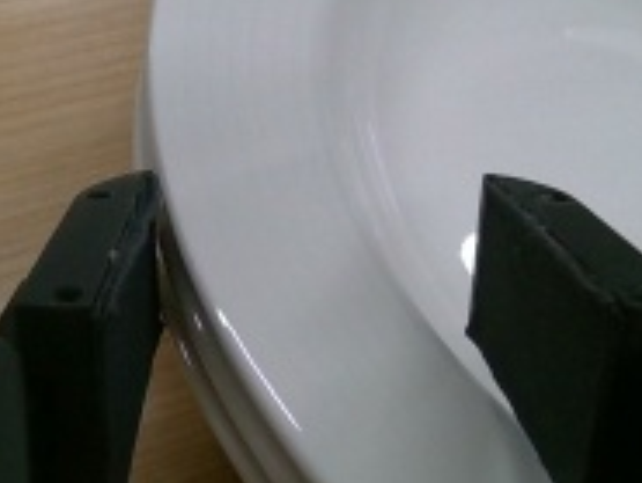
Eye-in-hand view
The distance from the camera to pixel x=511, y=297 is 8.8 cm.
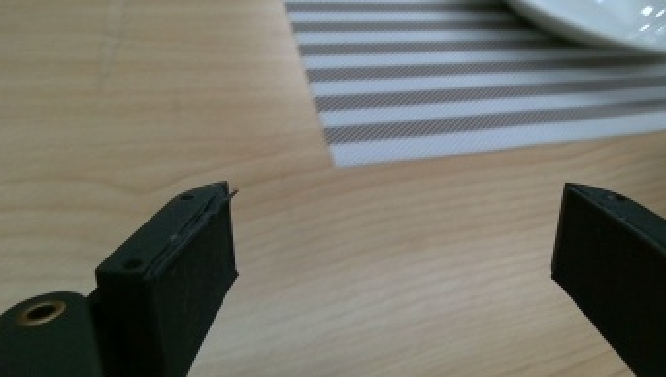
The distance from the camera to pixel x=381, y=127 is 21.5 cm.
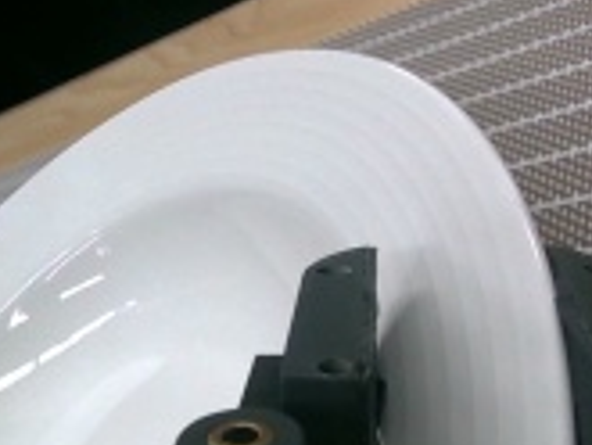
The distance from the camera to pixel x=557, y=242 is 14.4 cm.
